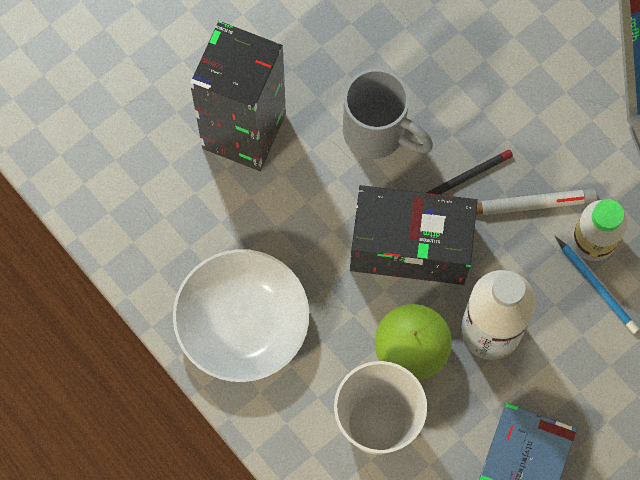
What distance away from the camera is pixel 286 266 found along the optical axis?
176.7 centimetres

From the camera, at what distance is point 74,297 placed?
2504 millimetres

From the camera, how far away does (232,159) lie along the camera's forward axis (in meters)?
1.829

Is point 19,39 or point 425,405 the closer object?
point 425,405

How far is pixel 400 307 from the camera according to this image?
1738mm

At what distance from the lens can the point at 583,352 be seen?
1.779 metres

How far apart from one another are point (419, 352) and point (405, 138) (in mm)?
241

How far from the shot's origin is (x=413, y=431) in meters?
1.685

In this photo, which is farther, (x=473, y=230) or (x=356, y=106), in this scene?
(x=356, y=106)

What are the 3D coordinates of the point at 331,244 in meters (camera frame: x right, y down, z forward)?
(0.012, 0.005, 1.809)

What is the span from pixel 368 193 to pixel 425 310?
13.0cm

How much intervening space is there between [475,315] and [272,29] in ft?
1.370

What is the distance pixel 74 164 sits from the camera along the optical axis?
72.15 inches

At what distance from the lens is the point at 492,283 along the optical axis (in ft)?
5.399

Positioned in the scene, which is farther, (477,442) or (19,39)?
(19,39)

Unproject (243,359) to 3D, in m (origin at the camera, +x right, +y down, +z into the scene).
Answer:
(-0.078, 0.122, 1.770)

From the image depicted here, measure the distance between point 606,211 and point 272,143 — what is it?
1.181ft

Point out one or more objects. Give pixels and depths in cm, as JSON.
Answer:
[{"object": "cup", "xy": [380, 407], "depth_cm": 175.8}, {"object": "bottle", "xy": [497, 314], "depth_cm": 164.3}]
